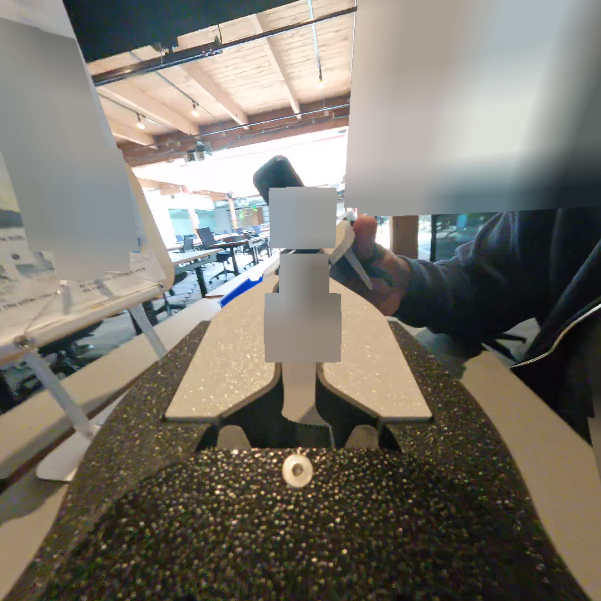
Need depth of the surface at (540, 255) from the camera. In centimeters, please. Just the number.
31.2

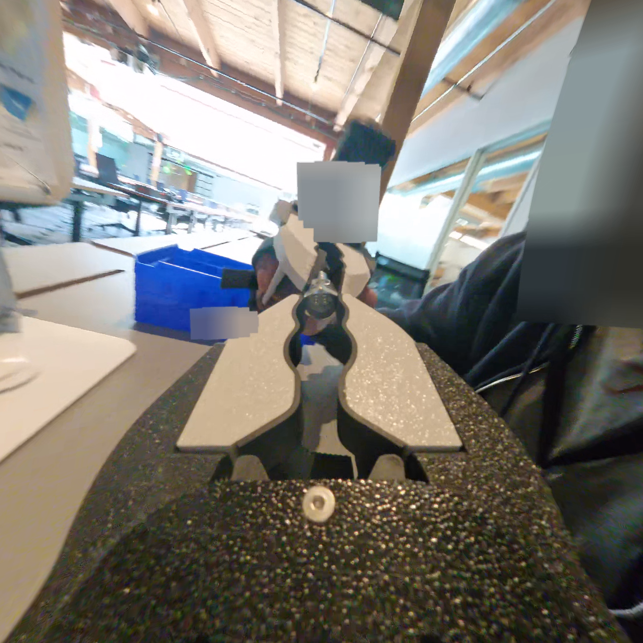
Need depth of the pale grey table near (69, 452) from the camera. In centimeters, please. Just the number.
19.8

